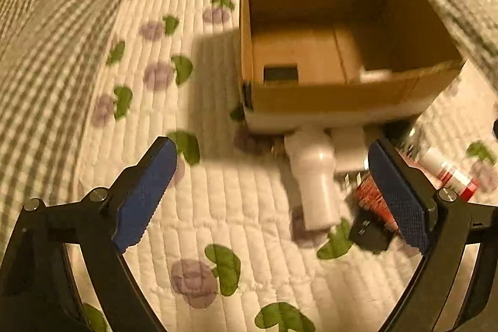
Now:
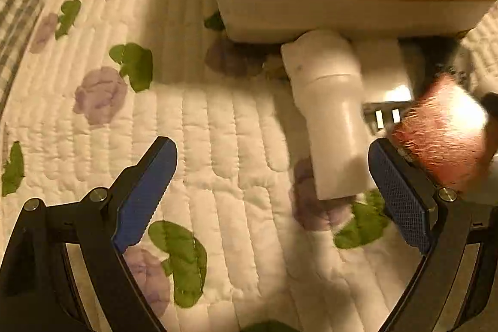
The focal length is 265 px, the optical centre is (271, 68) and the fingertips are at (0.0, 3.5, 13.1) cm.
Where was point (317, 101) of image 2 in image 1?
[305, 174]
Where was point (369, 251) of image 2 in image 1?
[339, 261]
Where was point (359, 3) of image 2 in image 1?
[333, 115]
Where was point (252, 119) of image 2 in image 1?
[265, 182]
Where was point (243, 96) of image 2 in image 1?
[260, 168]
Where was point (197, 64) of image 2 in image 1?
[228, 146]
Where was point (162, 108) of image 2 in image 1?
[210, 177]
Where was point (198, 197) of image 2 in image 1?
[234, 229]
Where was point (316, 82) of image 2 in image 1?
[305, 163]
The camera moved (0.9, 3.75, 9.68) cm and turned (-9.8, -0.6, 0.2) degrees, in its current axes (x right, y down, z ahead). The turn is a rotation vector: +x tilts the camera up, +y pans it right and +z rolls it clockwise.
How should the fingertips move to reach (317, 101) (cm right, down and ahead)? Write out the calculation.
Match in image 1: (305, 174)
Lens distortion: too large to triangulate
Depth ~ 14.1 cm
Right of the camera = (x - centre x) * depth / focal length = (317 - 271) * 14.1 / 265 = 2.4 cm
Down from the camera = (y - centre y) * depth / focal length = (101 - 68) * 14.1 / 265 = 1.8 cm
Offset = (right, down, depth) - fingertips = (2.4, 1.8, 14.1) - (0.0, 3.5, 13.1) = (2.4, -1.7, 1.0) cm
Would closing now pinch that exact spot? maybe
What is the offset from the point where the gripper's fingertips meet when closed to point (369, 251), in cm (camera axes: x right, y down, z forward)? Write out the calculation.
Match in image 1: (339, 261)
Lens distortion: too large to triangulate
Depth ~ 11.2 cm
Right of the camera ~ 5.4 cm
Down from the camera ~ 10.0 cm
Offset = (right, down, depth) - fingertips = (5.4, 10.0, 11.2) - (0.0, 3.5, 13.1) = (5.4, 6.5, -1.9) cm
Would closing now pinch that exact spot? no
